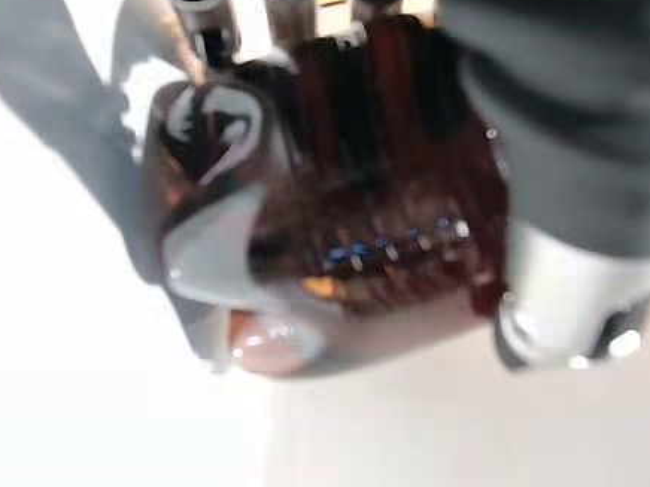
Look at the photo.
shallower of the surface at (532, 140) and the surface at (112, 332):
the surface at (532, 140)
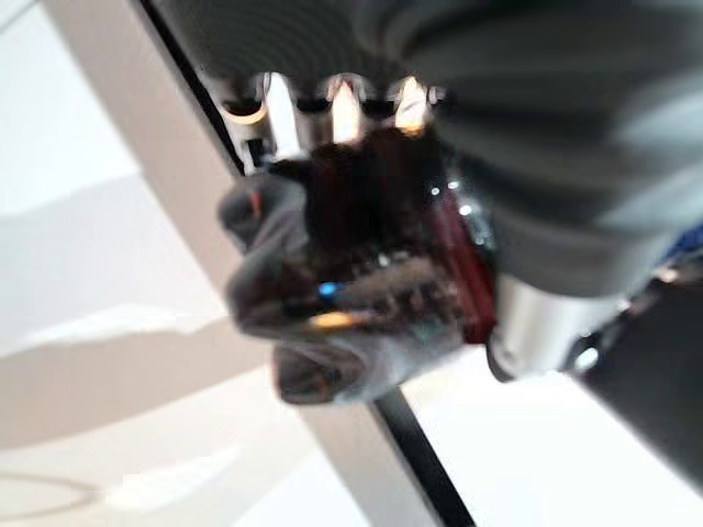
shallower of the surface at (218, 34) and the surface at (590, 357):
the surface at (218, 34)
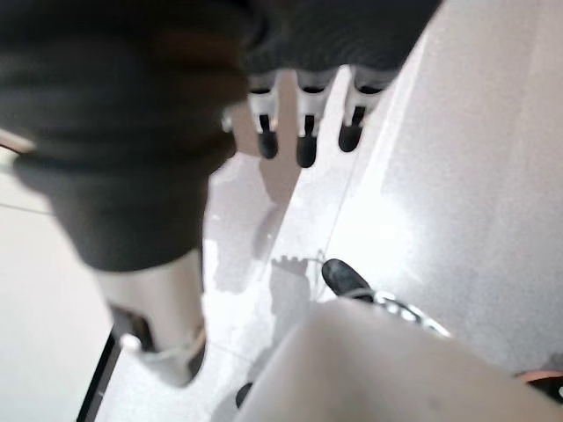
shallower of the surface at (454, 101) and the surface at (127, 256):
the surface at (127, 256)
